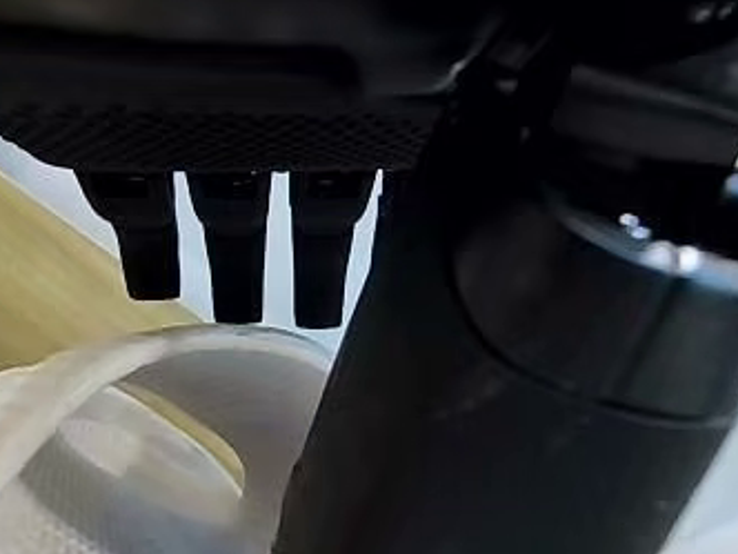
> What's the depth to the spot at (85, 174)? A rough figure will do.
It's about 4 inches away.
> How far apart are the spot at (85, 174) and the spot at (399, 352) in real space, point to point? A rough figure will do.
Somewhere around 3 inches.
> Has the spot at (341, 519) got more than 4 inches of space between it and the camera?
nope
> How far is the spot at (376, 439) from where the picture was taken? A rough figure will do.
The spot at (376, 439) sits about 3 inches away.
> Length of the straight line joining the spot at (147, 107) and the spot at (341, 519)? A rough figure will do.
Looks like 2 inches.
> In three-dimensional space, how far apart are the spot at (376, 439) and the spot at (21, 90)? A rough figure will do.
roughly 2 inches
